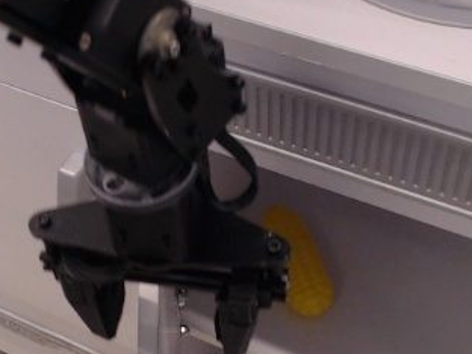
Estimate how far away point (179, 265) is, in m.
0.347
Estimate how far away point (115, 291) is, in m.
0.403
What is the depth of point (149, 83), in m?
0.262
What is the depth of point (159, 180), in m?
0.306
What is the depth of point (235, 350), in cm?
38.7
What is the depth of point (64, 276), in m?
0.366
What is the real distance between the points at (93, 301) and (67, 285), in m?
0.014
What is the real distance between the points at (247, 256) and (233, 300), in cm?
2.0
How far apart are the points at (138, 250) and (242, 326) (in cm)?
5.5
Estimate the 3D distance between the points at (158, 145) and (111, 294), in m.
0.118
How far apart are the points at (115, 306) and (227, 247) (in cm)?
7.9
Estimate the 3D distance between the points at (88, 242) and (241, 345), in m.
0.079
